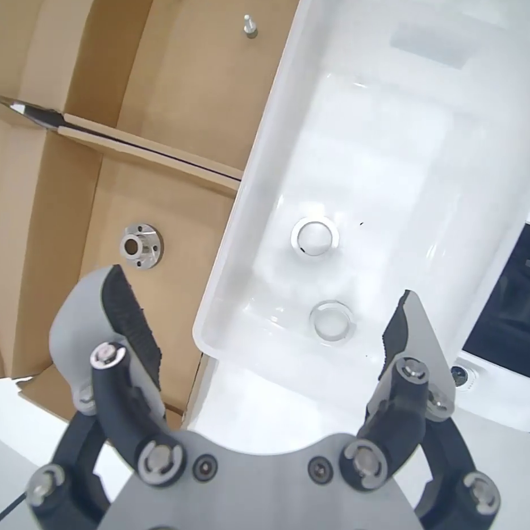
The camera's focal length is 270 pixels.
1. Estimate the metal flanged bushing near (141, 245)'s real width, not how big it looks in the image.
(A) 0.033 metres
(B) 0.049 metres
(B) 0.049 metres
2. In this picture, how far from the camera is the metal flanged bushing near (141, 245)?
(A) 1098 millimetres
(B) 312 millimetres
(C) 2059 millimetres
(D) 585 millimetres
(B) 312 millimetres
